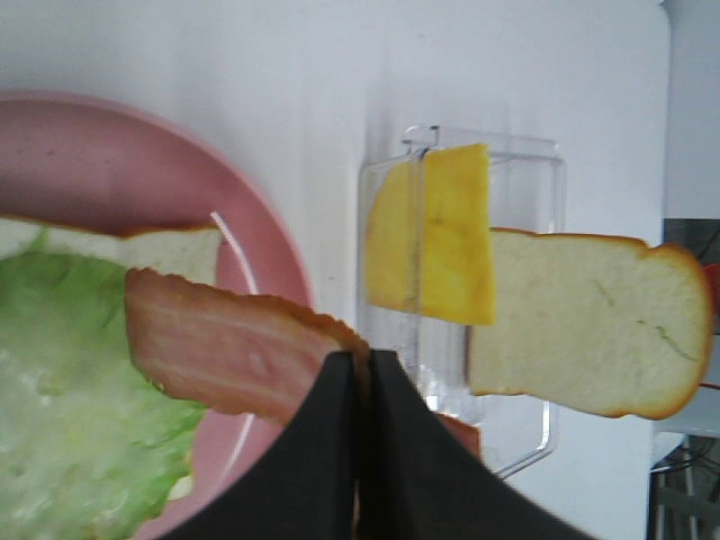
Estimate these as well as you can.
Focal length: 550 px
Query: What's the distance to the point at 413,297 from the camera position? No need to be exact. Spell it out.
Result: twenty-seven centimetres
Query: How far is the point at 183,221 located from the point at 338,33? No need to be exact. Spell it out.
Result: thirteen centimetres
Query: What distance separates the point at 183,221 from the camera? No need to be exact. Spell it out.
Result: twenty-three centimetres
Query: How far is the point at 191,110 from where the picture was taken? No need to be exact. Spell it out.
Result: twenty-four centimetres
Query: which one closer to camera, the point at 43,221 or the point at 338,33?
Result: the point at 43,221
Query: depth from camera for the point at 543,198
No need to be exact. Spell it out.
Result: thirty-eight centimetres
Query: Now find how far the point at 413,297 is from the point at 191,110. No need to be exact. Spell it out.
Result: thirteen centimetres
